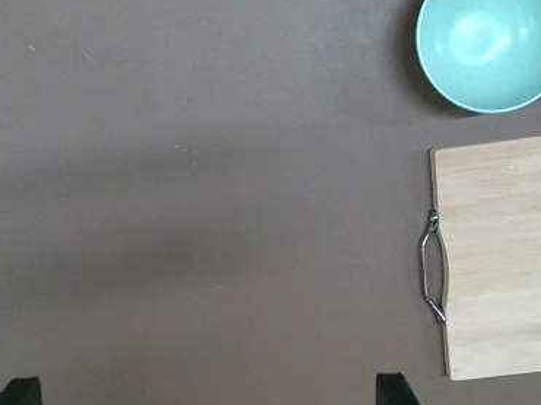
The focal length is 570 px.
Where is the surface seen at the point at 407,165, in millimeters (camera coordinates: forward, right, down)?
(545, 131, -36)

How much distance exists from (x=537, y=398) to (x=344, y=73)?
38.8 centimetres

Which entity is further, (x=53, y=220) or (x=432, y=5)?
(x=53, y=220)

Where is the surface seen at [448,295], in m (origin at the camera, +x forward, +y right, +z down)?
(0.563, 0.174, 0.090)

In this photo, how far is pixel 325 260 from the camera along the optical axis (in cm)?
56.3

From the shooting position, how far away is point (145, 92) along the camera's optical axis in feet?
1.727

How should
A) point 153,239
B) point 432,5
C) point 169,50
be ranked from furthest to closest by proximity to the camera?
point 153,239 > point 169,50 > point 432,5

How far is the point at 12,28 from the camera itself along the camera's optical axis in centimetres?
51.2

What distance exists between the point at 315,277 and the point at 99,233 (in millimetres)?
218

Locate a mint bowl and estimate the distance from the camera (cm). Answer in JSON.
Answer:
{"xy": [495, 29], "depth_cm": 50.8}

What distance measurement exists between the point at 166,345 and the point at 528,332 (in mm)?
362

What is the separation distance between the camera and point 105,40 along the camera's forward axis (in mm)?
516

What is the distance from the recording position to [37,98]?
52.6 centimetres

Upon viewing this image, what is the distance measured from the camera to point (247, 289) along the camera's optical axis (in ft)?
1.865

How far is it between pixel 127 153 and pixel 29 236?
0.432ft

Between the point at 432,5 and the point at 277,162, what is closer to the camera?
the point at 432,5

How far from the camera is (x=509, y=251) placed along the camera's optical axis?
1.815 ft

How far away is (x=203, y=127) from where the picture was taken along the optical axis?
53.4 centimetres
